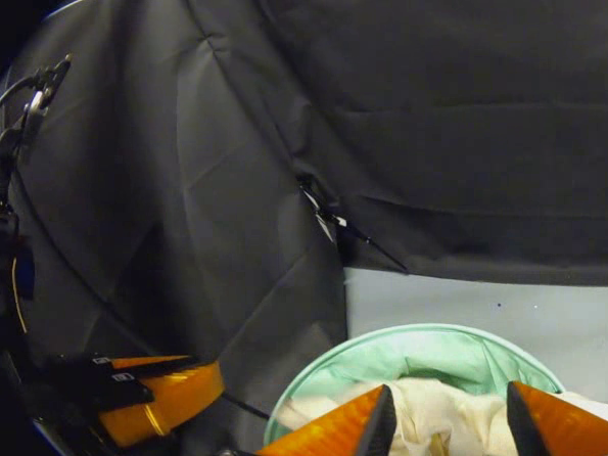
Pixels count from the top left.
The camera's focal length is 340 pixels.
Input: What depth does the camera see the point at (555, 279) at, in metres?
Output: 0.814 m
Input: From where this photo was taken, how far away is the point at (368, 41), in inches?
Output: 25.4 in
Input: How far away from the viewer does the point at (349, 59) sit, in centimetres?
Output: 70.2 cm
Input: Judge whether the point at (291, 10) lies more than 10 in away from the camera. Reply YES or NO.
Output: YES
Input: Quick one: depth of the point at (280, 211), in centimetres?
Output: 95.0 cm
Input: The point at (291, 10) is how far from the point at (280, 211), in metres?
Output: 0.630 m
